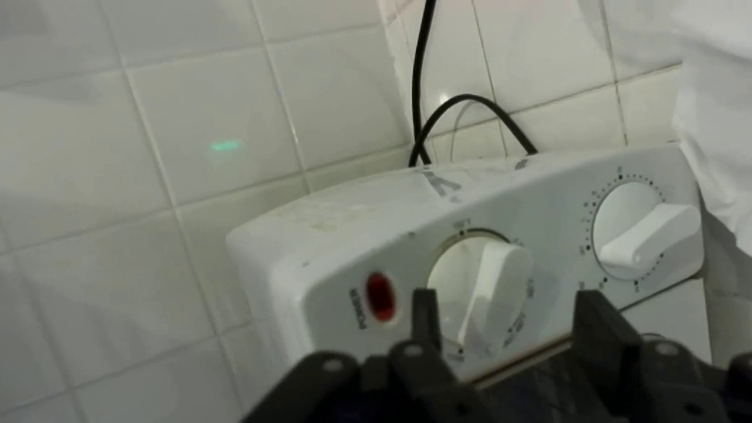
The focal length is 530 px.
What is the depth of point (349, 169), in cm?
49.7
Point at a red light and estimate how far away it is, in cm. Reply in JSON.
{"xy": [380, 295], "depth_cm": 17.5}
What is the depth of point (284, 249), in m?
0.22
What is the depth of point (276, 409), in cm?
10.3
